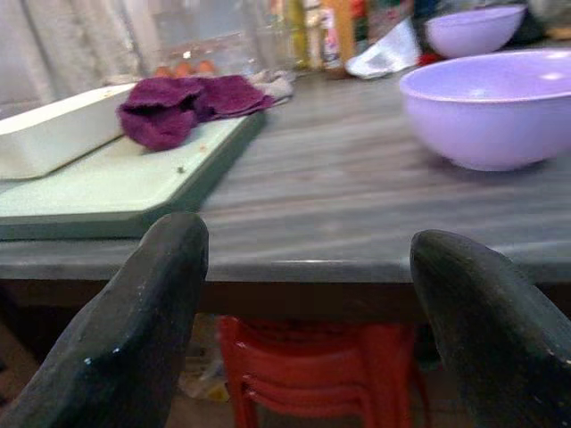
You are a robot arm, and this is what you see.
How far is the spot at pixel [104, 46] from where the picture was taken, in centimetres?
Roughly 86.1 centimetres
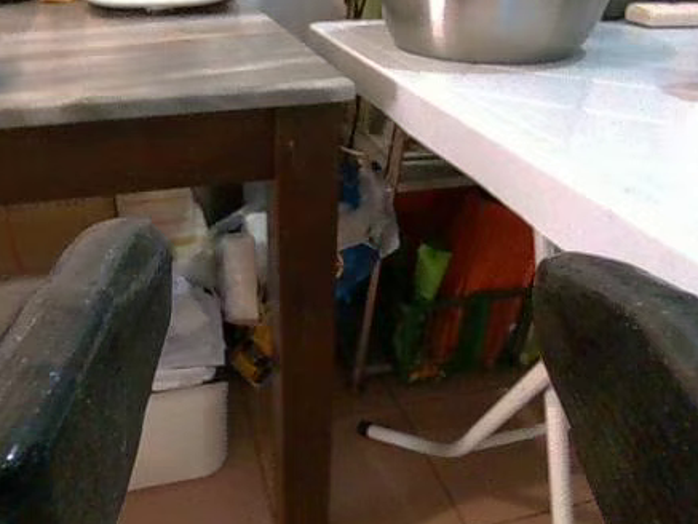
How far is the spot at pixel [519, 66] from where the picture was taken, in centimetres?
Roughly 64.2 centimetres
